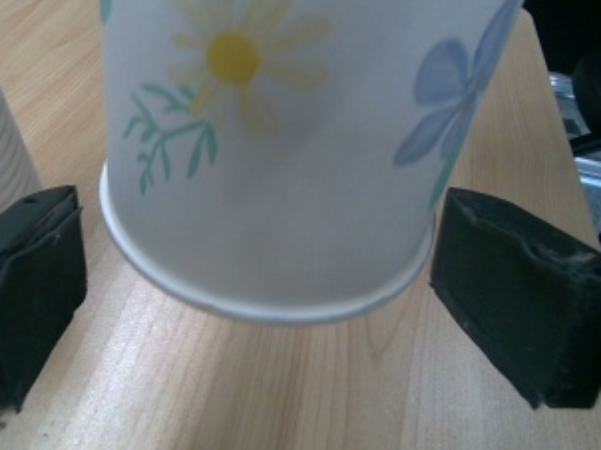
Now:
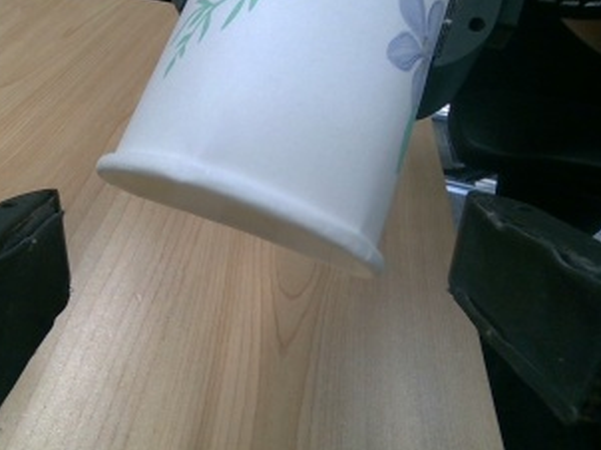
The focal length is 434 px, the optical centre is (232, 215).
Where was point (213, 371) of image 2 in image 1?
[292, 381]
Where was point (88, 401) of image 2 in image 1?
[145, 408]
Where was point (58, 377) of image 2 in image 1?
[111, 376]
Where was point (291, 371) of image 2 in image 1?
[387, 386]
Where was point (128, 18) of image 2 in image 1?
out of view
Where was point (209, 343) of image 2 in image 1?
[286, 346]
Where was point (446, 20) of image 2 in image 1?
moved
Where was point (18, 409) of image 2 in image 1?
[66, 411]
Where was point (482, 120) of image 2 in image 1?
out of view
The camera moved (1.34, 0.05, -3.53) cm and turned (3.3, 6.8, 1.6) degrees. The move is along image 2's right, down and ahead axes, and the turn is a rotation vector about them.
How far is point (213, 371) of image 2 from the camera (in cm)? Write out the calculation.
Match in image 1: (292, 381)
Lens distortion: small
Without the rotation = (292, 381) rotated by (-3.3, -6.8, -1.6) degrees = (246, 407)
Shift in y = 407 - 371 = 36 px
Pixels from centre = 407 - 215 = 192 px
Depth = (focal length * move down - pixels from centre * move ahead) / shift = (434 * 0.05 - 192 * (-3.53)) / 36 = (21.7 - (-677.76)) / 36 = 699.46 / 36 = 19.4 cm
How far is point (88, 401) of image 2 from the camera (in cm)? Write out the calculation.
Match in image 1: (145, 408)
Lens distortion: small
Without the rotation = (145, 408) rotated by (-3.3, -6.8, -1.6) degrees = (93, 449)
Shift in y = 449 - 401 = 48 px
Pixels from centre = 449 - 215 = 234 px
Depth = (focal length * move down - pixels from centre * move ahead) / shift = (434 * 0.05 - 234 * (-3.53)) / 48 = (21.7 - (-826.02)) / 48 = 847.72 / 48 = 17.7 cm
